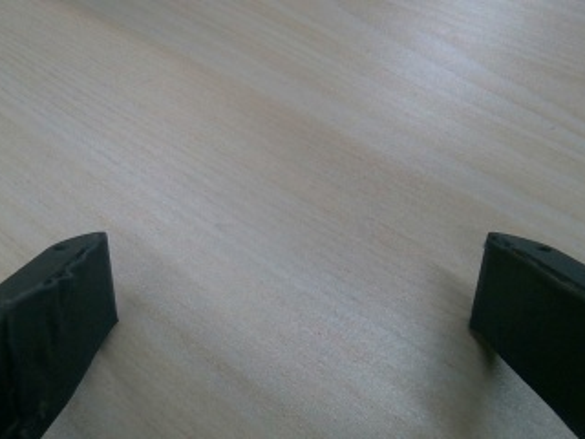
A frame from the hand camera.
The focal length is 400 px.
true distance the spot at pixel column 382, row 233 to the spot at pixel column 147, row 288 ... 7.0 cm.
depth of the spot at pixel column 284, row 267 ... 11.3 cm.
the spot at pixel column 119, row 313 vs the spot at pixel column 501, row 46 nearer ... The spot at pixel column 119, row 313.
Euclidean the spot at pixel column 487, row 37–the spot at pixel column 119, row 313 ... 16.4 cm.
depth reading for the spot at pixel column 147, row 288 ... 10.8 cm.
